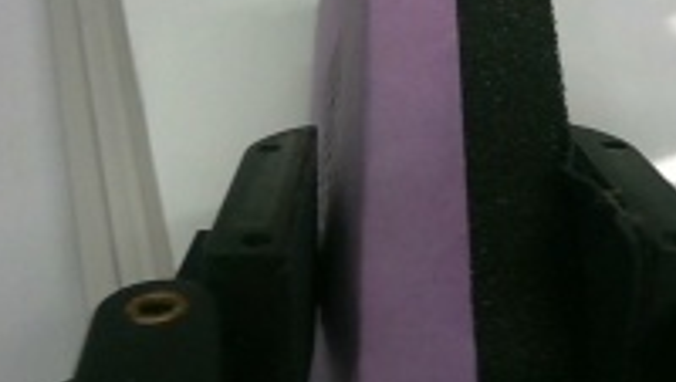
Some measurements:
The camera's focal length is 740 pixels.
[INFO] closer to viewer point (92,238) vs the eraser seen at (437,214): eraser seen at (437,214)
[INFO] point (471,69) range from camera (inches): 3.7
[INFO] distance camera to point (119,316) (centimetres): 7.1
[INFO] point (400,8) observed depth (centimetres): 9.7
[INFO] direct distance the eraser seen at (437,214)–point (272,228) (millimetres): 20
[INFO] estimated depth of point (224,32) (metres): 0.173
